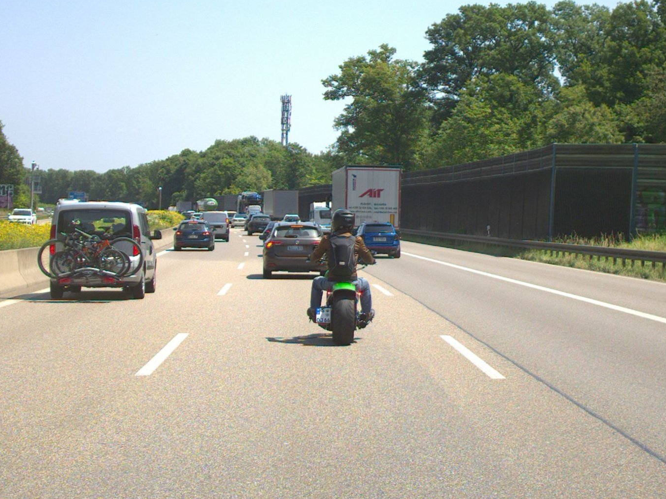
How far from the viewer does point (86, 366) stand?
17.6m

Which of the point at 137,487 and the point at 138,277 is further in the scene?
the point at 138,277

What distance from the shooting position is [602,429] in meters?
12.7

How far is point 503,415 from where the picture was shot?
13451mm

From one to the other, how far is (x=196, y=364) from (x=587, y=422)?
5.86 meters

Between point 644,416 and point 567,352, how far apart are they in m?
6.32

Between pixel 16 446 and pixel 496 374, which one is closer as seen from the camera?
pixel 16 446

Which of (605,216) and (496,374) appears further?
(605,216)

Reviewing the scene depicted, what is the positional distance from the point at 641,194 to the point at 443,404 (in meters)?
57.1

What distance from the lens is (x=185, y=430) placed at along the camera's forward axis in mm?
12363

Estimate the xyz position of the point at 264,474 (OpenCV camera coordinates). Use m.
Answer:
(-0.42, 1.37, 10.28)

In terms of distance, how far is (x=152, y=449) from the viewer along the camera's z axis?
11317mm

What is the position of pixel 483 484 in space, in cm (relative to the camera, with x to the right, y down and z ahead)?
(89, 139, 996)

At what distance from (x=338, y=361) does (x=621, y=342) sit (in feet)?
15.9

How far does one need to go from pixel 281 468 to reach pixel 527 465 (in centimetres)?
157

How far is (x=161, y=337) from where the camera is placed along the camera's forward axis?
21.8 meters

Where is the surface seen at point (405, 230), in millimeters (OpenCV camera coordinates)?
(3339, -844, 77369)

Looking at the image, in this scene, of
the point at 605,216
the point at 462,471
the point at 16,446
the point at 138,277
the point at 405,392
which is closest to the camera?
the point at 462,471

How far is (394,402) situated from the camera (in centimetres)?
1436

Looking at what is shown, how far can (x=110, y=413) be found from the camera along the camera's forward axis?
13.4 meters

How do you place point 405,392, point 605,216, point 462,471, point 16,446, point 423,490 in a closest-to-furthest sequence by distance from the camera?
point 423,490 → point 462,471 → point 16,446 → point 405,392 → point 605,216

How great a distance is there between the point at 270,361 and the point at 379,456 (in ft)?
24.3

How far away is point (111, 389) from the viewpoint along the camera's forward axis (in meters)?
15.4
